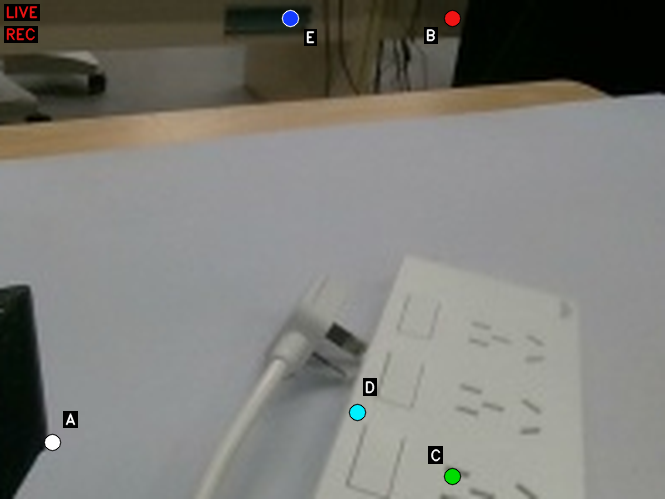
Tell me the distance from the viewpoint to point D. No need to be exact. 26 cm
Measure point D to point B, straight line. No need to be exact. 168 cm
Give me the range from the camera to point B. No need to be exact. 180 cm
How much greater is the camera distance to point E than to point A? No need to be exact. 135 cm
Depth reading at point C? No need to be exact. 24 cm
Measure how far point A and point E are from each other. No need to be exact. 146 cm
